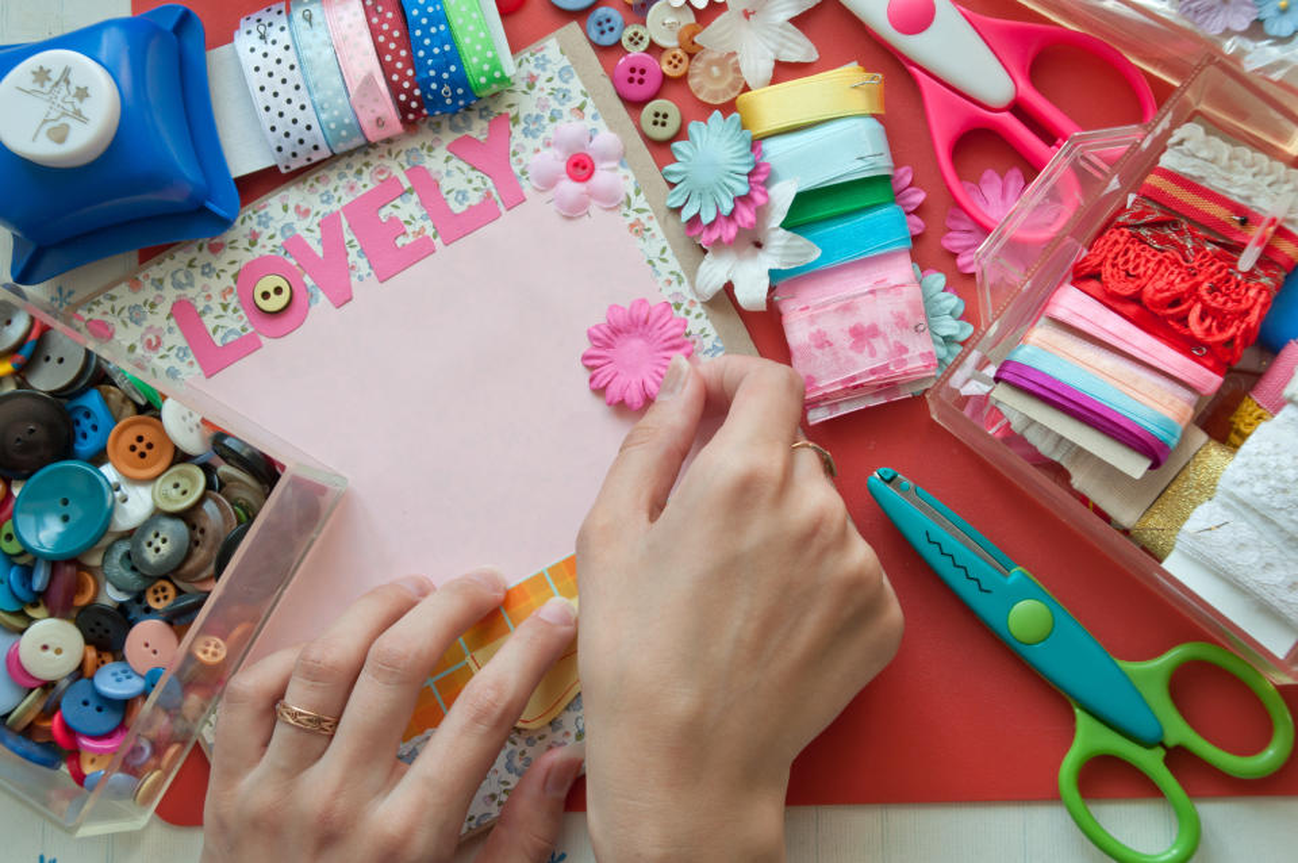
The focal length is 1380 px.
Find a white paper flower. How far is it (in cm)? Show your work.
Pixel: (756, 254)
Opposite edges: (703, 299), (797, 190)
Size in pixels = sqrt((797 - 703)^2 + (299 - 190)^2) = 144 px
True size ≈ 4.6 cm
Depth = focal length * true size / size in pixels = 1380 * 4.6 / 144 = 44.1 cm
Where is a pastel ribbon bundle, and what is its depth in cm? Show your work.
Pixel: (852, 244)
Opposite edges: (814, 76), (871, 403)
Size in pixels = sqrt((871 - 814)^2 + (403 - 76)^2) = 332 px
True size ≈ 10.5 cm
Depth = focal length * true size / size in pixels = 1380 * 10.5 / 332 = 43.6 cm
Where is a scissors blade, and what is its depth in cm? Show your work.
Pixel: (1016, 609)
Opposite edges: (875, 474), (1159, 741)
Size in pixels = sqrt((1159 - 875)^2 + (741 - 474)^2) = 390 px
True size ≈ 12.1 cm
Depth = focal length * true size / size in pixels = 1380 * 12.1 / 390 = 42.8 cm
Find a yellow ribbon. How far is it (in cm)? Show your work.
Pixel: (810, 100)
Opposite edges: (740, 115), (882, 85)
Size in pixels = sqrt((882 - 740)^2 + (115 - 85)^2) = 145 px
True size ≈ 4.6 cm
Depth = focal length * true size / size in pixels = 1380 * 4.6 / 145 = 43.8 cm
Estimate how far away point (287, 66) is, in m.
0.445
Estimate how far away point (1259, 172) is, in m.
0.405
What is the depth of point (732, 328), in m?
0.451
